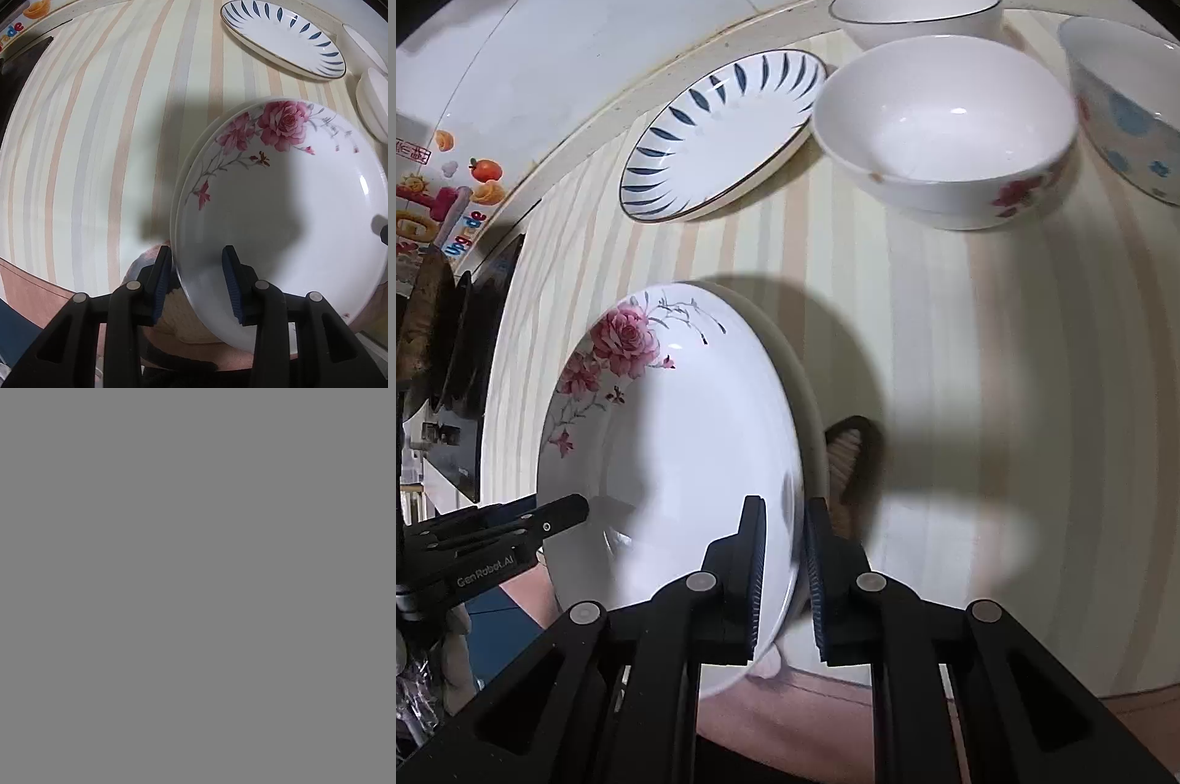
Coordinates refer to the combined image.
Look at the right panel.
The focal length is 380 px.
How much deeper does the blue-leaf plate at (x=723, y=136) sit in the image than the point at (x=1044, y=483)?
I'd say 13 cm.
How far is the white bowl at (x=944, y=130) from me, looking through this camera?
Roughly 16 cm from the viewpoint.
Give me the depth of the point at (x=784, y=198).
The point at (x=784, y=198) sits about 20 cm away.
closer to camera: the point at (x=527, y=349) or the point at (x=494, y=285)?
The point at (x=527, y=349) is nearer the lens.
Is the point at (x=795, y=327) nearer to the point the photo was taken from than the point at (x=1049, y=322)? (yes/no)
No.
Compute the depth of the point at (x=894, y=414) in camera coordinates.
Roughly 16 cm.
